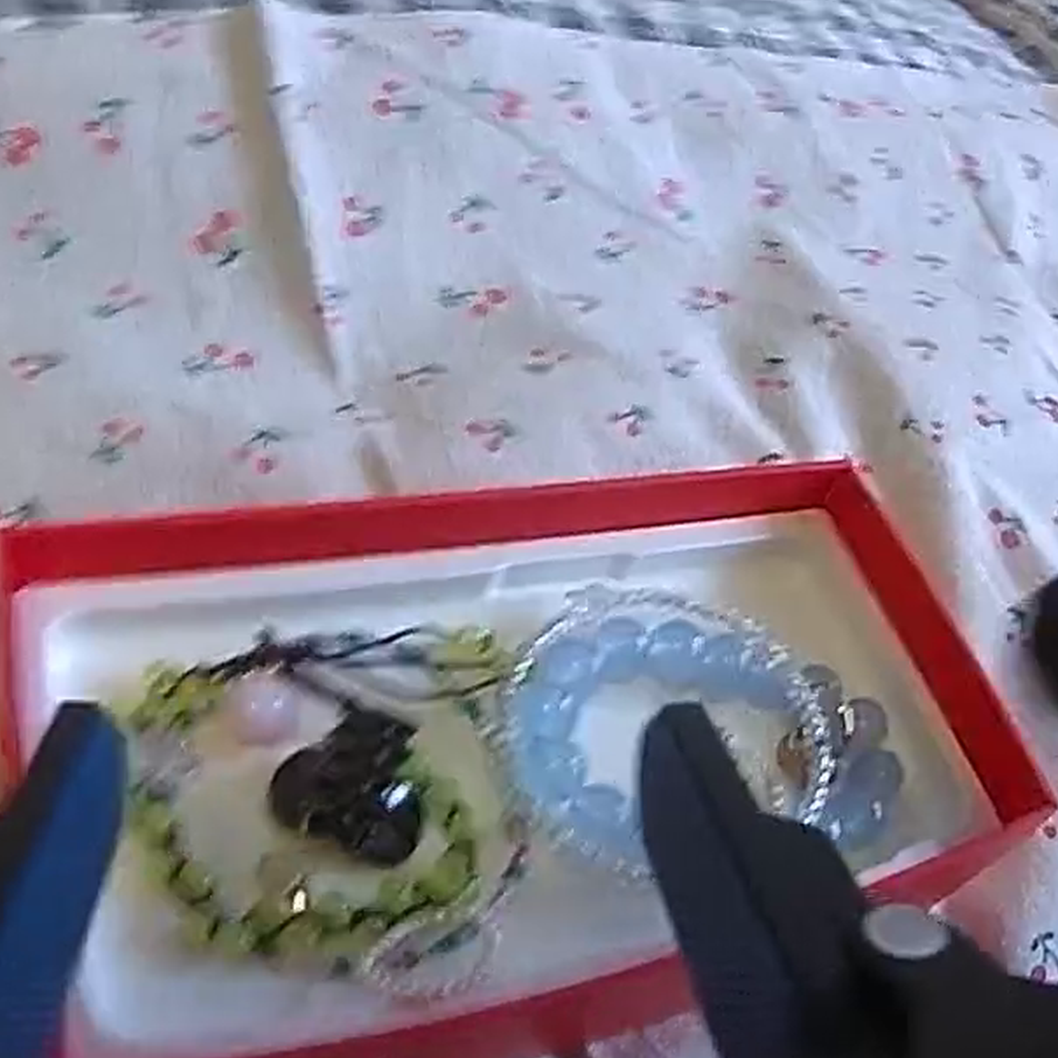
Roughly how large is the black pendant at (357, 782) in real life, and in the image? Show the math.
Real size ≈ 2.2 cm
Edges: (330, 843), (388, 716)
Size in pixels = √((388 - 330)² + (843 - 716)²) = 140 px
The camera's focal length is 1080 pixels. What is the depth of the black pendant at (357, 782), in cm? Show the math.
Distance from the camera = focal length · real size / size in pixels = 1080 · 2.2 / 140 = 17.0 cm
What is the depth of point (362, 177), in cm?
30.6
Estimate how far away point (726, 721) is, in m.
0.192
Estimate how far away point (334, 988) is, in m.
0.144
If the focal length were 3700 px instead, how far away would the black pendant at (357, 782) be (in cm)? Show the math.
Distance from the camera = focal length · real size / size in pixels = 3700 · 2.2 / 140 = 58.1 cm
